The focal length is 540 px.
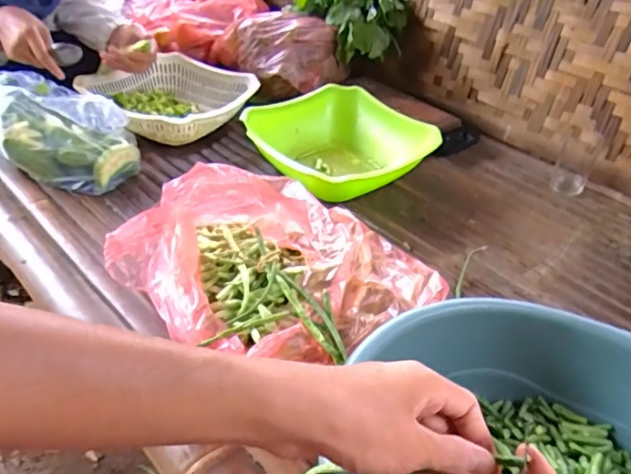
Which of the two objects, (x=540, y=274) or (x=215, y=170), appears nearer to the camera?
(x=215, y=170)

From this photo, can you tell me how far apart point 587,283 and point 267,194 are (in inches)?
19.36

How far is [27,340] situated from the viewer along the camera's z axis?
222 millimetres

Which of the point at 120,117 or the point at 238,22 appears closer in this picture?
the point at 120,117

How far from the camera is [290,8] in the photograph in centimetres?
122.2

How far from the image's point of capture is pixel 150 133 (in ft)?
3.177

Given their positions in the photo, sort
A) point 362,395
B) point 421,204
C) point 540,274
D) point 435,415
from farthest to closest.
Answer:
point 421,204 > point 540,274 > point 435,415 > point 362,395

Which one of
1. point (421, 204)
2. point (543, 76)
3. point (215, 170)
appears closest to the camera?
point (215, 170)

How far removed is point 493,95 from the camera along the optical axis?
113.2 cm

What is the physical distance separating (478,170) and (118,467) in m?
0.972

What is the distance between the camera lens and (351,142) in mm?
1034

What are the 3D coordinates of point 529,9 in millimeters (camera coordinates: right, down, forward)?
(407, -433, 1035)

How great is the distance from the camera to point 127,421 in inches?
9.22

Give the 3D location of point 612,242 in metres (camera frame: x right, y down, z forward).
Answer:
(0.492, 0.009, 0.906)

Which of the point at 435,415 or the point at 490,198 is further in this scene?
the point at 490,198

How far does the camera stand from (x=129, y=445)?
24.4cm

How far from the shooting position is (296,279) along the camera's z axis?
0.628 meters

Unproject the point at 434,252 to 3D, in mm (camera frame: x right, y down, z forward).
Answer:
(181, 24, 827)

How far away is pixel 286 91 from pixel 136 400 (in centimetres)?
95.1

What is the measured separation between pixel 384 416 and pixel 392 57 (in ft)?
3.531

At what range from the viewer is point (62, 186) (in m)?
0.837

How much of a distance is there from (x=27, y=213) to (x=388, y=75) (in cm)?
82.8

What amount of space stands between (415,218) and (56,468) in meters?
0.923
